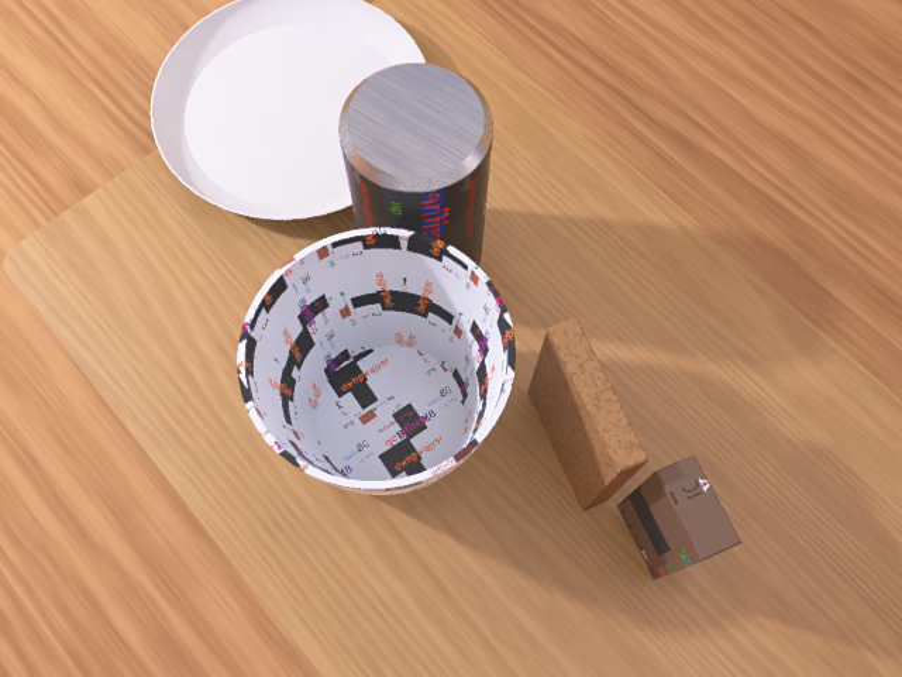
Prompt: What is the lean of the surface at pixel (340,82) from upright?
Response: ~90 deg

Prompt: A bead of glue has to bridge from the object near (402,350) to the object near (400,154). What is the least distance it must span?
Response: ~0.6 cm

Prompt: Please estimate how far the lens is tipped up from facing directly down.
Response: ~22 deg

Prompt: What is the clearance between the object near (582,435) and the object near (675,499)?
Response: ~0.5 cm

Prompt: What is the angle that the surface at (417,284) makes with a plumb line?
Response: ~9 deg

